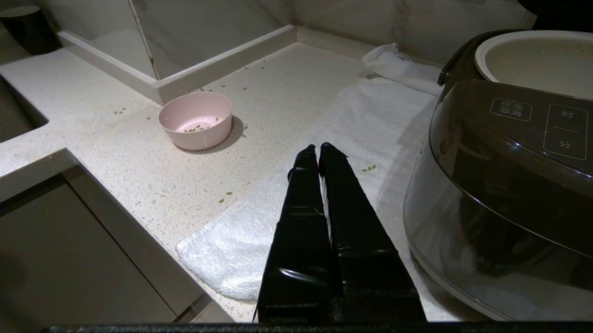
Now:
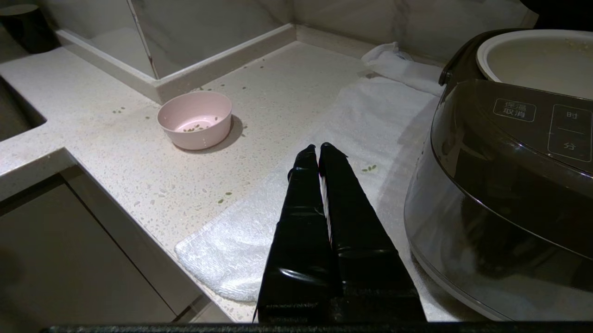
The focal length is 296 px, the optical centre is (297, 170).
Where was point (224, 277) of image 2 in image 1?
[225, 276]
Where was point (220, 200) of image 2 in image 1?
[221, 200]
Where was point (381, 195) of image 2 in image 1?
[380, 194]
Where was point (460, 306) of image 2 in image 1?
[459, 304]
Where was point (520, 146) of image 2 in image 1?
[516, 145]
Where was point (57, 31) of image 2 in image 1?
[59, 33]
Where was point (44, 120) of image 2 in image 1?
[46, 121]
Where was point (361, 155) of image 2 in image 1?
[360, 155]
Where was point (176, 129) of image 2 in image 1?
[177, 130]
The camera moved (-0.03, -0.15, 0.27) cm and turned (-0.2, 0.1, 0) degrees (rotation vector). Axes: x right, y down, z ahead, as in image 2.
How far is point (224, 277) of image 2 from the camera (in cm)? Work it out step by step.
Match in image 1: (225, 276)
Lens distortion: small
Without the rotation = (225, 276) rotated by (0.2, -0.1, 0) degrees = (225, 275)
Shift in y = 275 - 277 = -2 px, too small to triangulate
Depth by eye ≈ 31.4 cm
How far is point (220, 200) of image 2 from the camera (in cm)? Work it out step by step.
Match in image 1: (221, 200)
Lens distortion: small
Without the rotation = (221, 200) rotated by (0.2, -0.1, 0) degrees = (220, 199)
Shift in y = 199 - 200 = -1 px, too small to triangulate
Depth by eye ≈ 40.3 cm
